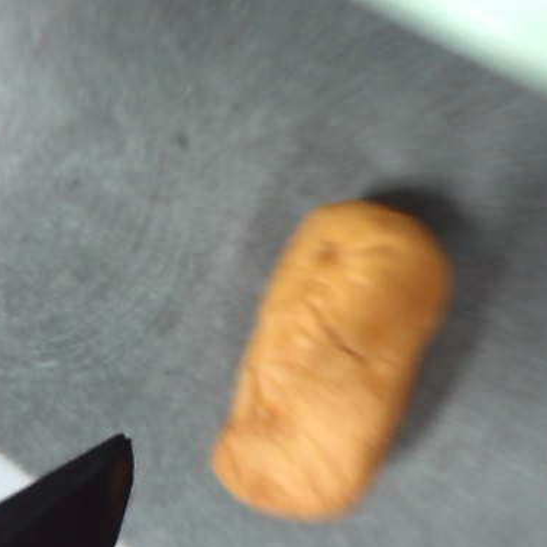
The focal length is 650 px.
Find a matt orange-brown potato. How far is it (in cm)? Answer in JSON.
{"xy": [355, 293], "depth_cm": 16.6}
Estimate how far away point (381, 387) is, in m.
0.168
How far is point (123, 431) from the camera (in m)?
0.229
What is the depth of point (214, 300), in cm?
21.7
